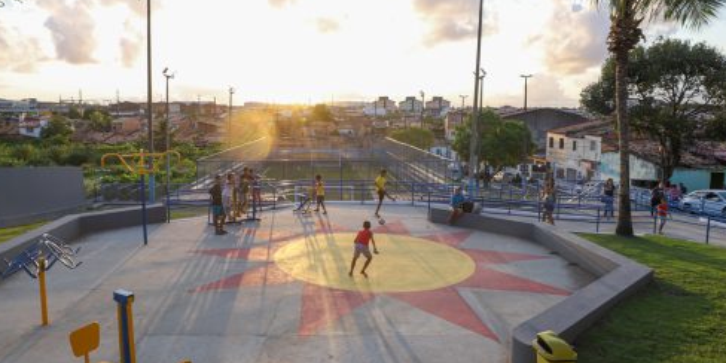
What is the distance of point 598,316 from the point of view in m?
8.48

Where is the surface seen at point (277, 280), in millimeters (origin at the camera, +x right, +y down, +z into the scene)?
(-1922, 2195, 11256)

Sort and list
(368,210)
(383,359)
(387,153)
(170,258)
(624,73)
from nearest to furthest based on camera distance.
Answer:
1. (383,359)
2. (170,258)
3. (624,73)
4. (368,210)
5. (387,153)

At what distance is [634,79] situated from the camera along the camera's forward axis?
109 feet

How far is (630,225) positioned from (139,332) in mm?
14320

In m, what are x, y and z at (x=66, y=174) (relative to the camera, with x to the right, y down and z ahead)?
(-13.32, -0.29, 21.89)

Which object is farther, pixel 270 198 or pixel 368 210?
pixel 270 198

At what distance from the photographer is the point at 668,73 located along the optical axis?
1279 inches

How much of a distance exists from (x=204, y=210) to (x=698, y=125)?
30134 mm

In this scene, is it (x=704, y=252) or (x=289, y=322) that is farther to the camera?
(x=704, y=252)

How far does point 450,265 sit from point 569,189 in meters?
21.2

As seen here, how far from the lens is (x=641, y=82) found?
108 feet

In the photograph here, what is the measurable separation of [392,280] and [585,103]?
30104 millimetres

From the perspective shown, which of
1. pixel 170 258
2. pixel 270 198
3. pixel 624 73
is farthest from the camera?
pixel 270 198

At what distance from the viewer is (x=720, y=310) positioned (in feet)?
29.5

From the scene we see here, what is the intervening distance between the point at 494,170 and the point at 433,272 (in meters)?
40.8

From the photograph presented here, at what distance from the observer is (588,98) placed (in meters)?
36.1

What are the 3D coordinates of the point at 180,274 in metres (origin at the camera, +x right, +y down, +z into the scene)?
(-4.20, 2.14, 11.49)

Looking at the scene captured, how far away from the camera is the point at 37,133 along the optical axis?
250ft

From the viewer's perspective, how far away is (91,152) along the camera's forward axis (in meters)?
52.0

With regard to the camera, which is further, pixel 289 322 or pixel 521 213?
pixel 521 213

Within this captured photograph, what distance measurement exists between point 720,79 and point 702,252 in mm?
23544

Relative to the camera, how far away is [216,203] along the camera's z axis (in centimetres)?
1554
